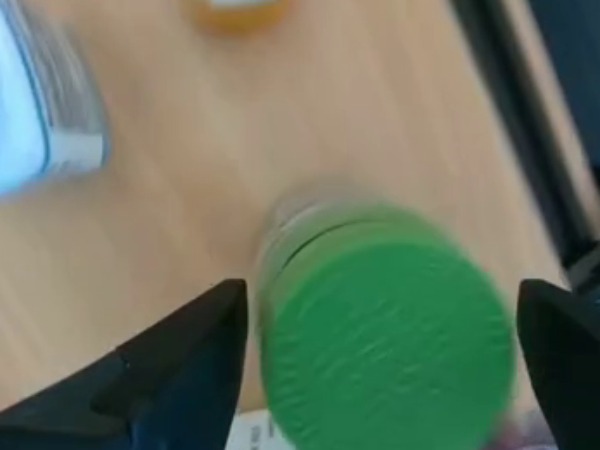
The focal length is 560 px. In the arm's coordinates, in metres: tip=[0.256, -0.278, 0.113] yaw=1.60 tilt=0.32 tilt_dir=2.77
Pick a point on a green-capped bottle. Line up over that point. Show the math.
Green-capped bottle: pixel (379, 336)
Going straight down, the gripper lands at: (374, 317)
Error right in the picture ≈ -0.003 m
Error up in the picture ≈ 0.001 m
Picture right, in the arm's axes = (cos(yaw), sin(yaw)) = (cos(1.60), sin(1.60)) = (-0.029, 1.000)
Picture up, in the arm's axes = (-sin(yaw), cos(yaw)) = (-1.000, -0.029)
Move = error right × picture right + error up × picture up = -0.003 × (-0.029, 1.000) + 0.001 × (-1.000, -0.029) = (-0.001, -0.003) m
Target = tip + move = (0.256, -0.278) + (-0.001, -0.003) = (0.255, -0.281) m
Distance to move = √((-0.001)² + (-0.003)²) = 0.003 m
Lined up already (within 0.02 m)? 0.003 < 0.02, so yes
